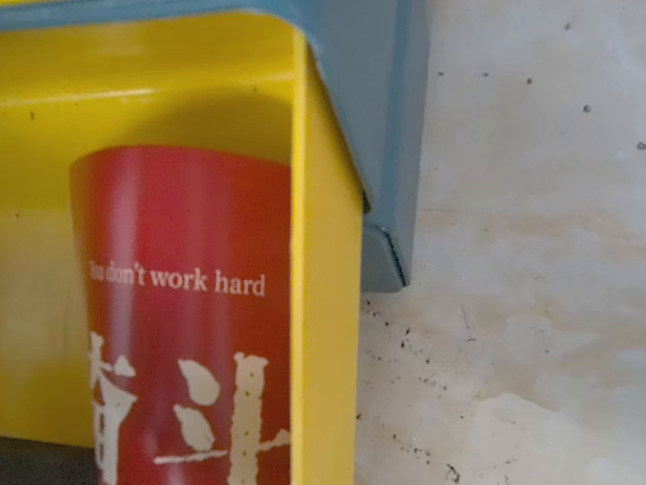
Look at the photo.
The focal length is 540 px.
* **nearer item, the spot at pixel (468, 92) vs the spot at pixel (239, 425):** the spot at pixel (239, 425)
* **depth of the spot at pixel (477, 108):** 9 inches
* **deeper of the spot at pixel (226, 278) and the spot at pixel (452, 299):** the spot at pixel (452, 299)
